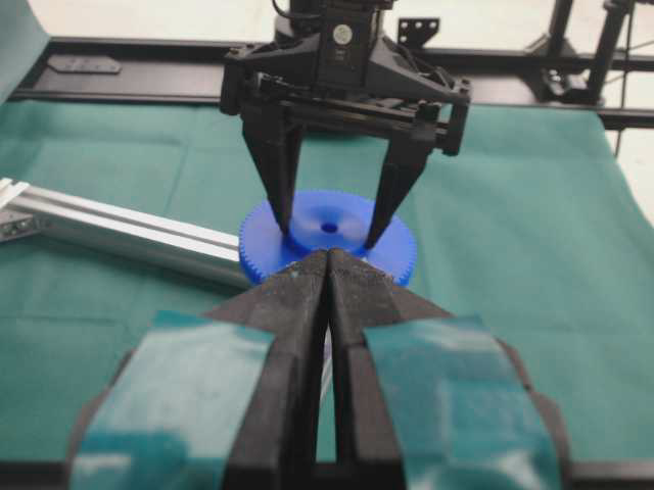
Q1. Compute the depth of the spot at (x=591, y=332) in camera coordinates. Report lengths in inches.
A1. Roughly 18 inches from the viewpoint.

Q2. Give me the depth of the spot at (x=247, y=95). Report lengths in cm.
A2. About 32 centimetres from the camera.

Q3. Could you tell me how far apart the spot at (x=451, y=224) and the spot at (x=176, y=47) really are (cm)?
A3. ~42 centimetres

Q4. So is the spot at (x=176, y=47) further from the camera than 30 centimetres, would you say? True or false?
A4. true

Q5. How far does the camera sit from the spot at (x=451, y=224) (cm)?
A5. Looks like 54 centimetres.

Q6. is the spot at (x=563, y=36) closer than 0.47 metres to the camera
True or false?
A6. false

